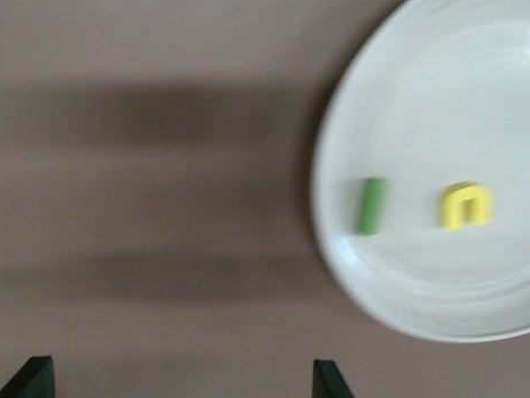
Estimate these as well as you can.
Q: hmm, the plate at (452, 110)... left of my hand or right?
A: right
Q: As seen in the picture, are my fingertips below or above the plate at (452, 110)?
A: below
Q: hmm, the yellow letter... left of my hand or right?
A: right
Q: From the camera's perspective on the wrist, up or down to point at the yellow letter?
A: up
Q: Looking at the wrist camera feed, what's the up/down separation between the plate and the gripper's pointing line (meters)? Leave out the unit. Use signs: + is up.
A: 0.102
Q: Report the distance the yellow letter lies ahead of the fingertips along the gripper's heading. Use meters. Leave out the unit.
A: 0.076
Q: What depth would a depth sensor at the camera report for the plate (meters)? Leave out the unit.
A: 0.222
